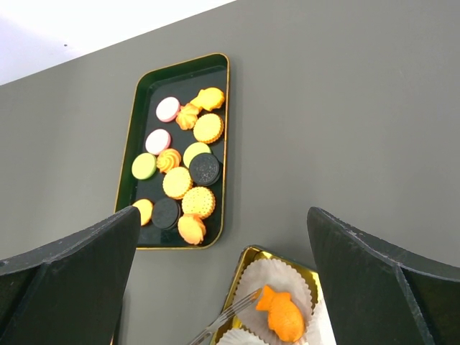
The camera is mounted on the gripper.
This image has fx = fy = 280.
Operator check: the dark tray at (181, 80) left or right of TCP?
left

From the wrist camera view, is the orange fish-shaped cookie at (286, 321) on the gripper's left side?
No

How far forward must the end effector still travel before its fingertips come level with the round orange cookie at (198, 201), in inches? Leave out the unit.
5.5

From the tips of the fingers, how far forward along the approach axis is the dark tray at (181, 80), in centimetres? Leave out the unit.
36.8

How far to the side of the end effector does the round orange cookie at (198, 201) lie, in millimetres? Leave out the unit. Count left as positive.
38

